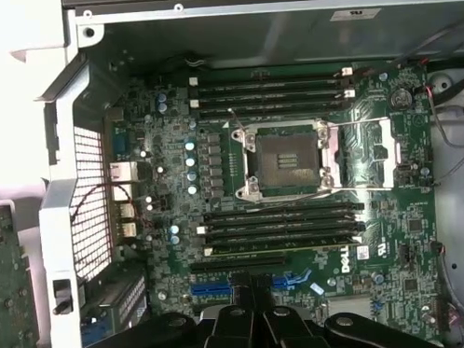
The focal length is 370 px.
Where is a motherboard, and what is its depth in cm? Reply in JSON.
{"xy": [288, 173], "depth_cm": 35.3}
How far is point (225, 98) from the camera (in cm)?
34.9
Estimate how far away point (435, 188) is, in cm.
37.3
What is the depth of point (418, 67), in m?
0.36
